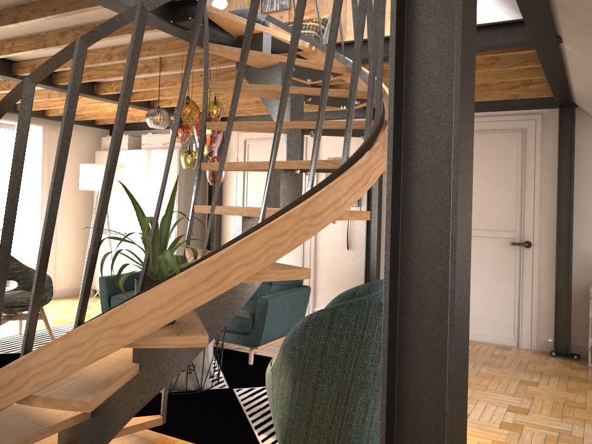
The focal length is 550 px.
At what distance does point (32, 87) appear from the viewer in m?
2.02

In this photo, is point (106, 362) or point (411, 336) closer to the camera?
point (411, 336)

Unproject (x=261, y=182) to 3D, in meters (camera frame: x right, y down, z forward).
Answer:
(-0.44, -0.50, 6.90)

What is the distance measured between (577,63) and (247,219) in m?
2.44

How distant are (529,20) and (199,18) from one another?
1798 millimetres

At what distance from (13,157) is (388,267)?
1.61 metres

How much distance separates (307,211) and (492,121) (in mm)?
4066

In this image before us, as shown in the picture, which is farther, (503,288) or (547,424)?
(503,288)

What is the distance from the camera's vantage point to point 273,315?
15.1 ft

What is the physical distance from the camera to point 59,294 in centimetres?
742

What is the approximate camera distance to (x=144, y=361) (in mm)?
2398

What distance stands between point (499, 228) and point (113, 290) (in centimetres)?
390

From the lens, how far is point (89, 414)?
97.0 inches

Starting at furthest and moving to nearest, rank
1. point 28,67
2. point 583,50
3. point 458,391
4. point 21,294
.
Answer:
point 21,294, point 28,67, point 583,50, point 458,391

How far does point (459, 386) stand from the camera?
3.44 ft

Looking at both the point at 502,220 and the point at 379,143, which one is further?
the point at 502,220

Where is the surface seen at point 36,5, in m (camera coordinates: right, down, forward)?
(-1.49, -1.24, 3.09)

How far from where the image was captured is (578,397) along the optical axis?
4.06 metres

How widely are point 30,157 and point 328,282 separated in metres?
4.05

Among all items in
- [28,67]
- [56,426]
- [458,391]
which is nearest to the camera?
[458,391]

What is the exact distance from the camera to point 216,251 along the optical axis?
200cm

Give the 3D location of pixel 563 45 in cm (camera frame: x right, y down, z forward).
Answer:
(161, -106, 324)

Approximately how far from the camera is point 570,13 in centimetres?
255
